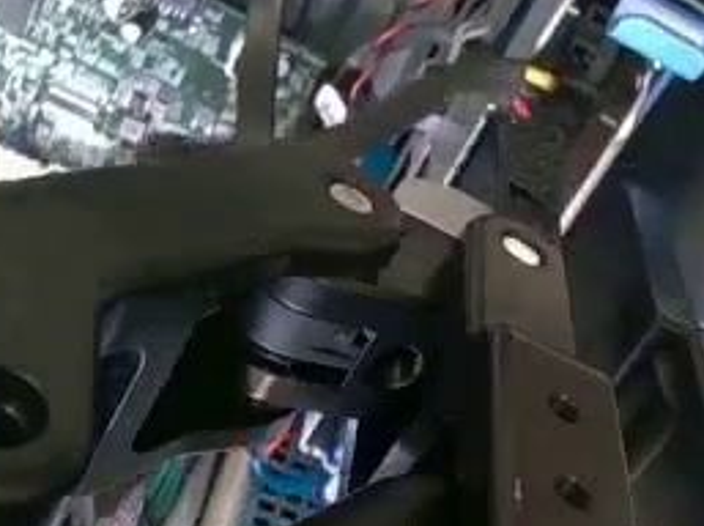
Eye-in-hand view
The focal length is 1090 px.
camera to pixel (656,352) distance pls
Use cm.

Approximately 12.2 centimetres.

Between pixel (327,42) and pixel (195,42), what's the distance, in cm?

Around 3.8 centimetres.

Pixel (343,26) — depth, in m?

Close to 0.325 metres.

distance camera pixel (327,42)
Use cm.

It's roughly 32.6 centimetres from the lens.

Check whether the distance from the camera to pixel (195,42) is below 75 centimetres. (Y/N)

Y.

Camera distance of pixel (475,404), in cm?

Depth: 9.2 centimetres.

